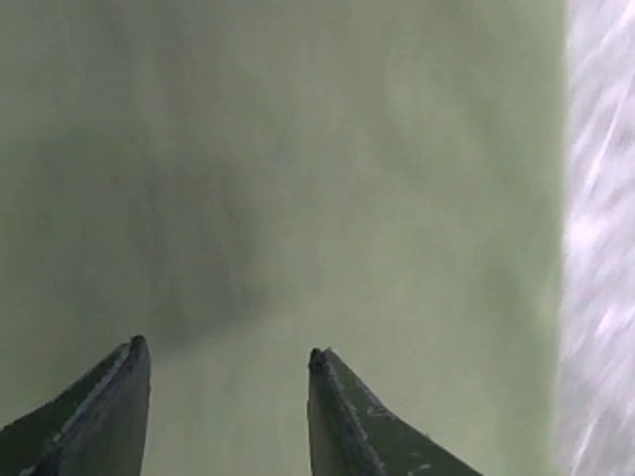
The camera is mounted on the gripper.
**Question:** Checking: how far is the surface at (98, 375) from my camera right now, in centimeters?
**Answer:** Somewhere near 12 cm.

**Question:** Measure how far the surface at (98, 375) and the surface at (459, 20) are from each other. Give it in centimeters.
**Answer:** I'd say 14 cm.

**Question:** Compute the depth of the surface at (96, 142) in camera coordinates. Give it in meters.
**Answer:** 0.16 m from the camera.

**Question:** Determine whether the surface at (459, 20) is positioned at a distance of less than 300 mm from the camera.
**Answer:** Yep

